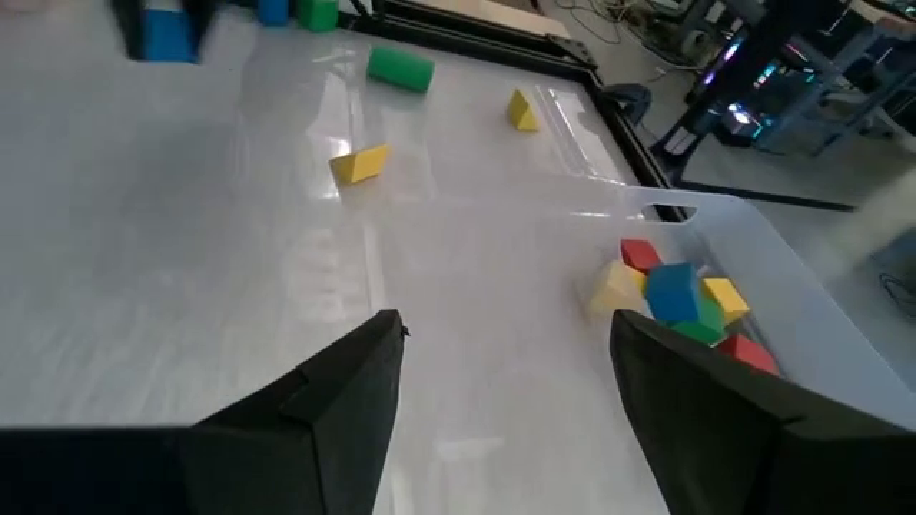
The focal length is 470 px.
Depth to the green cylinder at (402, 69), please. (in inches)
Depth: 17.6 in.

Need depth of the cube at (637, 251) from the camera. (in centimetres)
36.0 cm or so.

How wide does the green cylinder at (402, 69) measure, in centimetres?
Roughly 3.2 cm.

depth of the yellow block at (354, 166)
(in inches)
I'd say 13.8 in.

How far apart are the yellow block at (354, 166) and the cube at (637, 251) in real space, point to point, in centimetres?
I'd say 22.6 cm.

